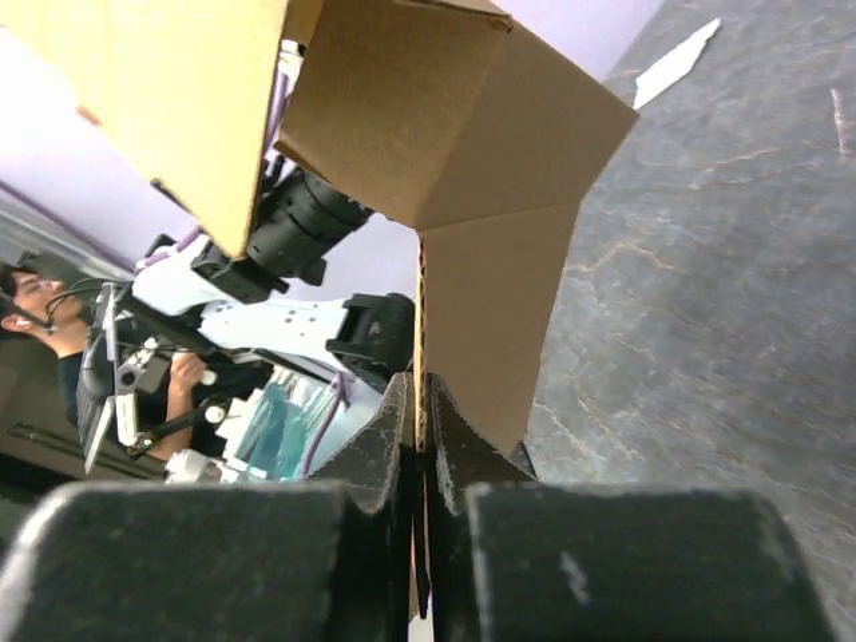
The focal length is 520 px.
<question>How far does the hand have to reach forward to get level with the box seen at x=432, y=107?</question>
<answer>about 5.2 cm</answer>
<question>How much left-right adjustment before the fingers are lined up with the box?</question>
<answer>right by 0.5 cm</answer>
